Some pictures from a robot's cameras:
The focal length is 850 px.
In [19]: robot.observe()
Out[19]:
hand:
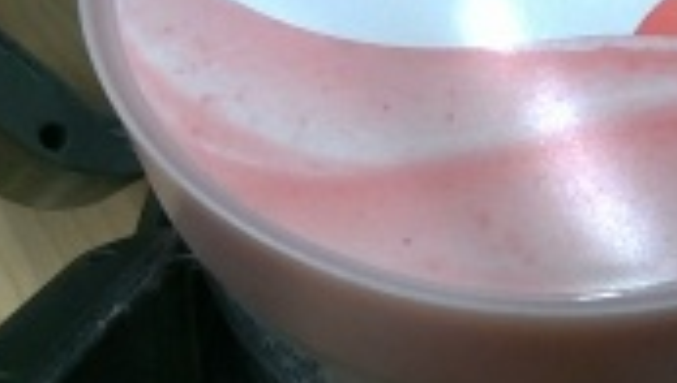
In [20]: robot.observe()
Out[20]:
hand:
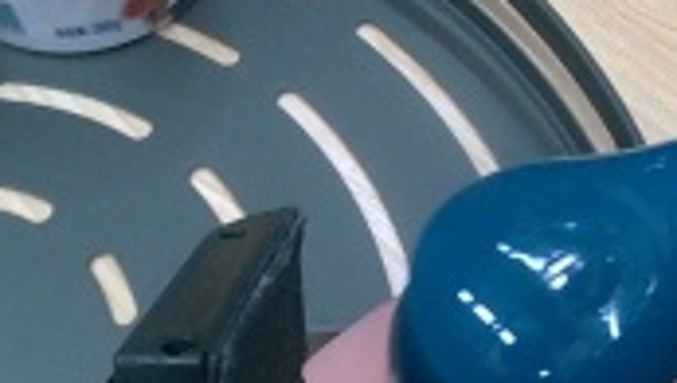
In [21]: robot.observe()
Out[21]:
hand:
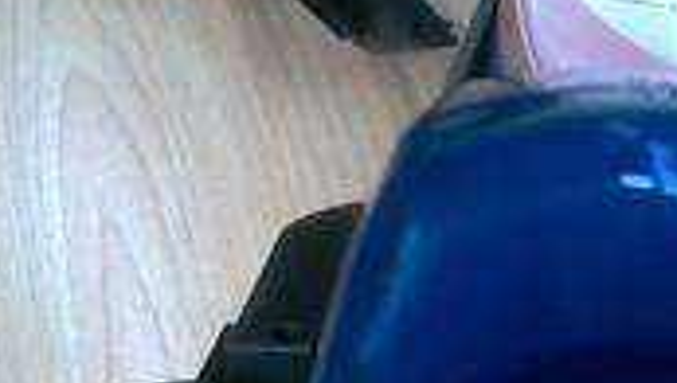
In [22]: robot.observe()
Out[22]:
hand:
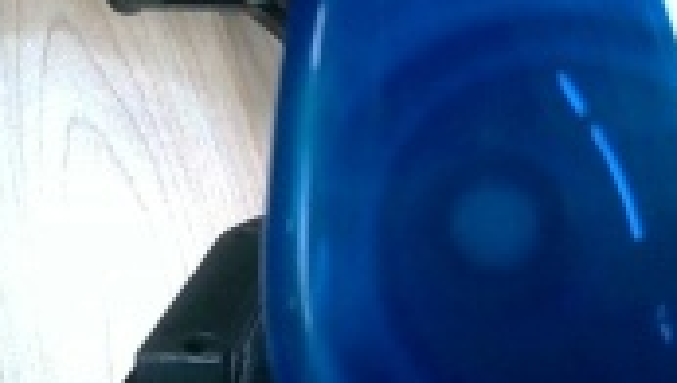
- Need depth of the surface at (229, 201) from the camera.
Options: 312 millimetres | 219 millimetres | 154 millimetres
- 219 millimetres
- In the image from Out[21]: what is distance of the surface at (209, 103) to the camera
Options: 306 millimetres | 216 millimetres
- 216 millimetres
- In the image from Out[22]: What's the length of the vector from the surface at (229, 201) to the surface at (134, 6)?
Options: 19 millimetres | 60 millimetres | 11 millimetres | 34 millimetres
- 60 millimetres
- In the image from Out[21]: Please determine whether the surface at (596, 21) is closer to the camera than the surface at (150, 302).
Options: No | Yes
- Yes
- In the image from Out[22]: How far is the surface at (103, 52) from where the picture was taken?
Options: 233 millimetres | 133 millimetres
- 233 millimetres
